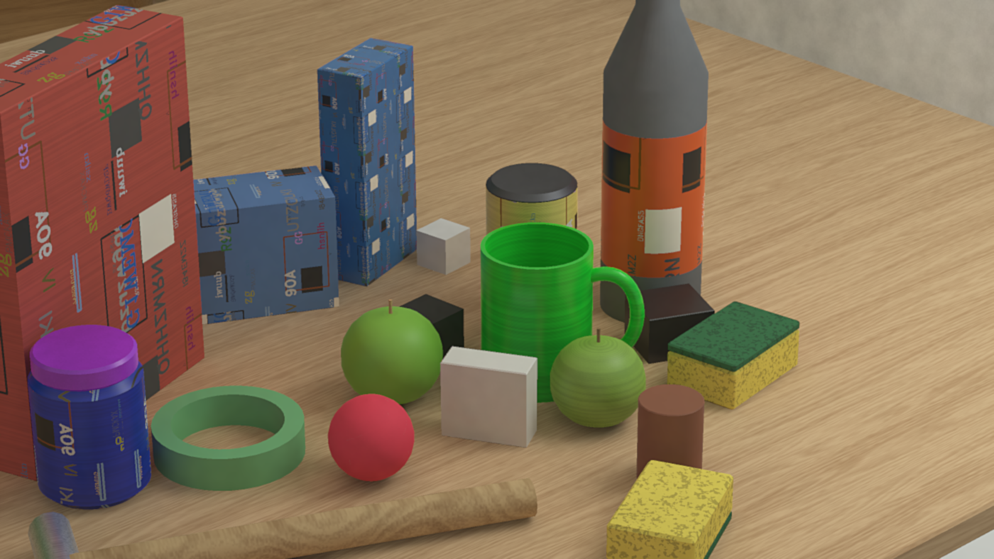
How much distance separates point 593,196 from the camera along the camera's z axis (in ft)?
6.643

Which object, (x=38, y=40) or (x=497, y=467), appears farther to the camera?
(x=38, y=40)

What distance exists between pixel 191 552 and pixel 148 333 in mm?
248

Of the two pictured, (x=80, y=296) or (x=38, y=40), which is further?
(x=38, y=40)

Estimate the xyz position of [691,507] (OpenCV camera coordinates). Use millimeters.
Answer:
(120, 141, 1506)

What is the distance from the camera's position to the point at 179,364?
1.733 m

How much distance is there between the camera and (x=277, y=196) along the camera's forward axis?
1797 mm

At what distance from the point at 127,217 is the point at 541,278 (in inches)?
11.10

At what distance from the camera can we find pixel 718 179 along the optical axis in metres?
2.055

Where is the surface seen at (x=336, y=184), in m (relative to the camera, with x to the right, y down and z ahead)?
(-0.122, -0.072, 1.844)

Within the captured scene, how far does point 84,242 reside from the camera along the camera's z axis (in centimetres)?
159.8

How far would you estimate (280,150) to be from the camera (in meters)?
2.117

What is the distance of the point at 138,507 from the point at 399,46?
45.7 cm

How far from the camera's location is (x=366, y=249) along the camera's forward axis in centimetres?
185.5

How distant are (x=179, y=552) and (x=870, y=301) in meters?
0.613

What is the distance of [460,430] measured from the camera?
1.650 metres

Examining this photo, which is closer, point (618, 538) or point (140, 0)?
point (618, 538)

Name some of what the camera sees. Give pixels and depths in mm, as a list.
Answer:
- block (443, 246): 1879 mm
- ball (370, 437): 1568 mm
